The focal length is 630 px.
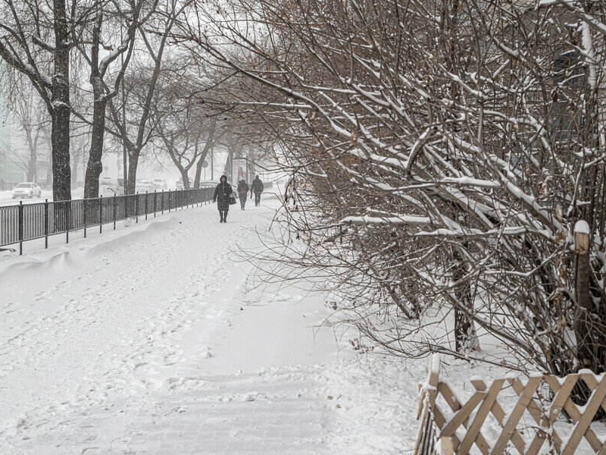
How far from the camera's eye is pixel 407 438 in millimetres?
4682

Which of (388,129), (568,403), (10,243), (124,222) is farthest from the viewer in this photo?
(124,222)

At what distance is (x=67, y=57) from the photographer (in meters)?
17.4

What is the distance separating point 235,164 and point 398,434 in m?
38.9

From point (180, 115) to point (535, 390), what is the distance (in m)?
35.4

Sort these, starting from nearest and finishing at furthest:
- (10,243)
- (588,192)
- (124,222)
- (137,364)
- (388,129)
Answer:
(588,192) < (388,129) < (137,364) < (10,243) < (124,222)

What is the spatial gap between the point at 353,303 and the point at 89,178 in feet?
59.0

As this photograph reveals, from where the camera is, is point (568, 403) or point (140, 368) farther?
point (140, 368)

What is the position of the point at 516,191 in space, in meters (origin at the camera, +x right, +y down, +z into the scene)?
(1.35, -0.23, 4.00)

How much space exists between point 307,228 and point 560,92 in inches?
90.6

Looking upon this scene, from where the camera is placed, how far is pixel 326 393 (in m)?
5.95

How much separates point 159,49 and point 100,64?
21.4 feet

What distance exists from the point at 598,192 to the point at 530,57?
1411 mm

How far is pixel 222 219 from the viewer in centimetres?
2508

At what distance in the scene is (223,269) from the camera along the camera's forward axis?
13.3 m

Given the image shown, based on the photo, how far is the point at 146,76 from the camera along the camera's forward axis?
30885 millimetres

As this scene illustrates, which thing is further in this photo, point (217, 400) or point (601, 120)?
point (217, 400)

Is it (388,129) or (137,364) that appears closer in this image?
(388,129)

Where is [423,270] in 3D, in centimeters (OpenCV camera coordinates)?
(105, 37, 546)

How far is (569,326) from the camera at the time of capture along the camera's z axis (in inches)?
190

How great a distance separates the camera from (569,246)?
421 cm

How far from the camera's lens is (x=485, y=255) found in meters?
4.80

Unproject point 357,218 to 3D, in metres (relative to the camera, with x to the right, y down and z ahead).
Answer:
(0.42, -0.07, 4.87)
